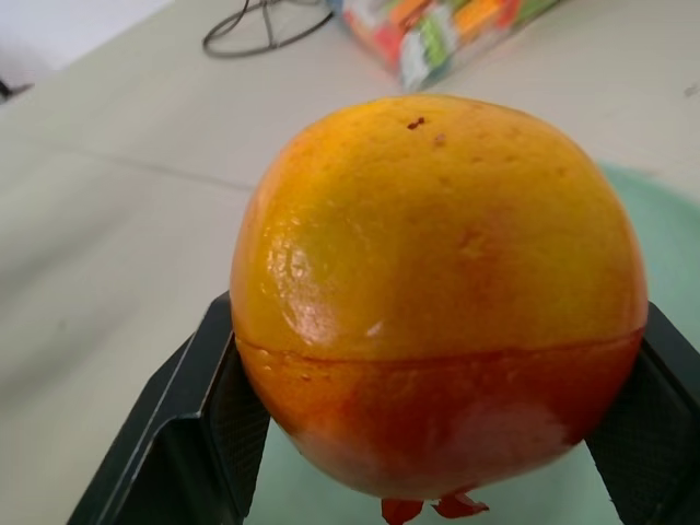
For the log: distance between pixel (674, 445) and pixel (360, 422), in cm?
4.3
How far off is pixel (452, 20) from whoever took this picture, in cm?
30.1
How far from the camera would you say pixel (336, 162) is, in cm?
6.0
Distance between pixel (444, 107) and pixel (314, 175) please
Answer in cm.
2.3
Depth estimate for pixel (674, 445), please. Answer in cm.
5.8
